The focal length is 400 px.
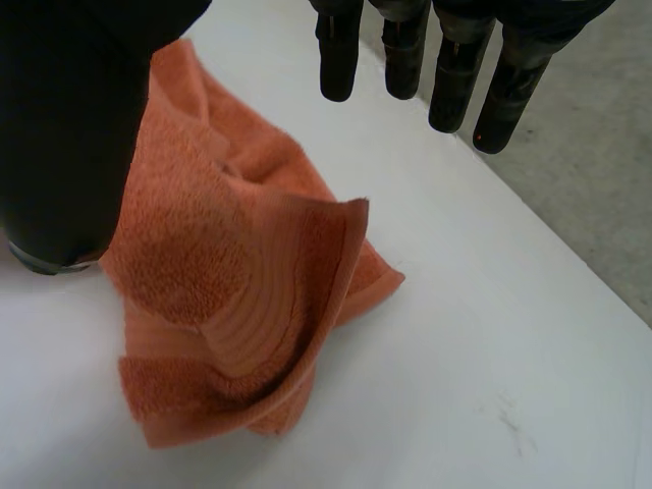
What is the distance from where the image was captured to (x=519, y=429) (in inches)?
12.00

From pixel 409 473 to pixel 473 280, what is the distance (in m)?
0.22

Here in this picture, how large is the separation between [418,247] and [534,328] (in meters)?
0.15

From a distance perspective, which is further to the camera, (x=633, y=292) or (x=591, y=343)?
(x=633, y=292)

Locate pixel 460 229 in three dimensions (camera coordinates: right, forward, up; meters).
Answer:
(0.158, 0.457, 0.013)

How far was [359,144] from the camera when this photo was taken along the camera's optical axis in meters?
0.46

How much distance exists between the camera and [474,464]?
0.27 m

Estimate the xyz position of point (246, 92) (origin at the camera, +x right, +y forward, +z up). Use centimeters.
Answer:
(-7.9, 41.2, 15.3)

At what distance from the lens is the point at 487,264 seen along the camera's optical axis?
440 mm

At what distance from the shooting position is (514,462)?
28.3 cm

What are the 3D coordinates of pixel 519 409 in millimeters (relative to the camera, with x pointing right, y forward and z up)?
(157, 319, -135)

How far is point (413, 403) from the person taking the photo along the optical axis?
0.900 feet

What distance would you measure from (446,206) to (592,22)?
0.31 m

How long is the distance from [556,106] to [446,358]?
0.43m

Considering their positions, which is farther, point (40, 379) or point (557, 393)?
point (557, 393)

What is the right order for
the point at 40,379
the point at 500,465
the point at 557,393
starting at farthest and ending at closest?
1. the point at 557,393
2. the point at 500,465
3. the point at 40,379

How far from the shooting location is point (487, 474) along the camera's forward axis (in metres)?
0.27

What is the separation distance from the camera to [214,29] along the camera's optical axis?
0.47 meters

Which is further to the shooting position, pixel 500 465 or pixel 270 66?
pixel 270 66

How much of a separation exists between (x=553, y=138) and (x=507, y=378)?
39.2 cm

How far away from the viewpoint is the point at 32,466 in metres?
0.17

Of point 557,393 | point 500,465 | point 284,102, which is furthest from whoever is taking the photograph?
point 284,102

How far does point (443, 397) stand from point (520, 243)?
11.85 inches
